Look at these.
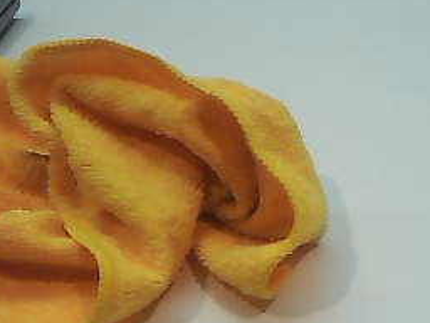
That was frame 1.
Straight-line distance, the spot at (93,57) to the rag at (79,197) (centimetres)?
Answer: 5.8
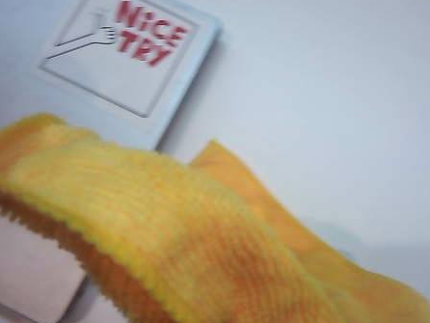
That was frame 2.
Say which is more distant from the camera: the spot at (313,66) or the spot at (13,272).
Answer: spot at (313,66)
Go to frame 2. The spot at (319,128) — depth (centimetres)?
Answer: 30.5
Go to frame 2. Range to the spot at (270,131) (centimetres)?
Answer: 30.6
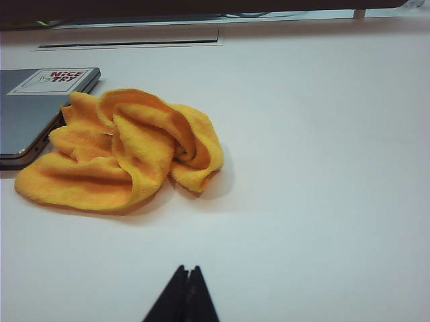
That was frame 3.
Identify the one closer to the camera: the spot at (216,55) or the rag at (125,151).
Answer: rag at (125,151)
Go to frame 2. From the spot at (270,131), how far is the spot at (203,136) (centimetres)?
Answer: 4.7
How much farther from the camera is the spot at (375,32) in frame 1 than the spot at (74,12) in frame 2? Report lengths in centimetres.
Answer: 13.6
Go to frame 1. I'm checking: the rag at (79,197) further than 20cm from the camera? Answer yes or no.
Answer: Yes
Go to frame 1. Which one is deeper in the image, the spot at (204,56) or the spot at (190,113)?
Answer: spot at (204,56)
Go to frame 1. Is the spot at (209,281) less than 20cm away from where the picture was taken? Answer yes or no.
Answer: No
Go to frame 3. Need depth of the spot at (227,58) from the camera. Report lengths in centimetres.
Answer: 53.8
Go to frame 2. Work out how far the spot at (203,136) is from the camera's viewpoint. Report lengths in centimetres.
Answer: 30.7
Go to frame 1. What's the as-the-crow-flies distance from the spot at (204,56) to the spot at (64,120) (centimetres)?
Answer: 15.6
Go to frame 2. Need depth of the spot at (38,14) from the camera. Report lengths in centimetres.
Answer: 31.2
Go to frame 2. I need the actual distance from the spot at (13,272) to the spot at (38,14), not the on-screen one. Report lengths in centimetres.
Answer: 17.0
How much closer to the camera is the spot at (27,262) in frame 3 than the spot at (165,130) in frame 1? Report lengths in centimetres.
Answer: 6.6
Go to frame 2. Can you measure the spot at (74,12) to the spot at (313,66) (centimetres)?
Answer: 16.9
